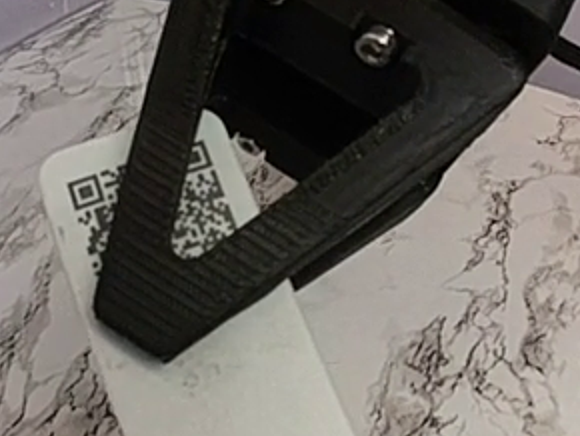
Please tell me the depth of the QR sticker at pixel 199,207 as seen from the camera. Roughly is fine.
4 in
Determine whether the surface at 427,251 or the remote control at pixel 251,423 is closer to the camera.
the remote control at pixel 251,423
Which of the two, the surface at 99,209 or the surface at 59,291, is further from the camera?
the surface at 59,291
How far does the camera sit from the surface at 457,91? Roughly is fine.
4 in
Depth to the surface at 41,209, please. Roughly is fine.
16 in
